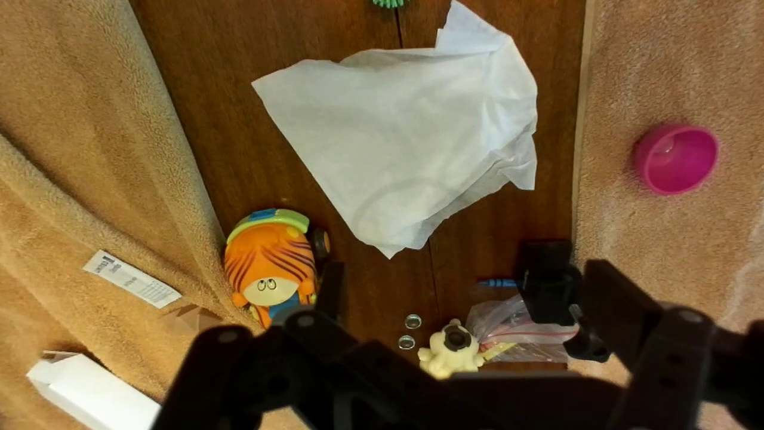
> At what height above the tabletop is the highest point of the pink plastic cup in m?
0.038
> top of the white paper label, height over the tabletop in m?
0.022
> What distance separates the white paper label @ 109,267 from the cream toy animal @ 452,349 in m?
0.339
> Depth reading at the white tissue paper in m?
0.366
